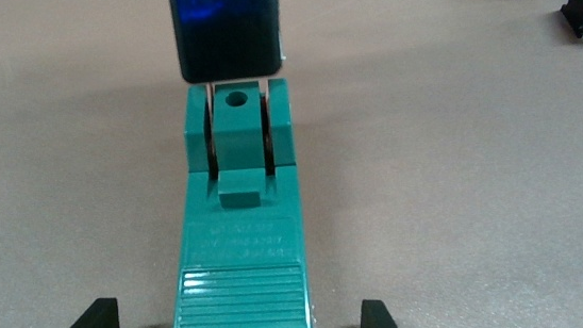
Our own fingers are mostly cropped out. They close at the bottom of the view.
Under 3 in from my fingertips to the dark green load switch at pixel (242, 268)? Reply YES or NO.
YES
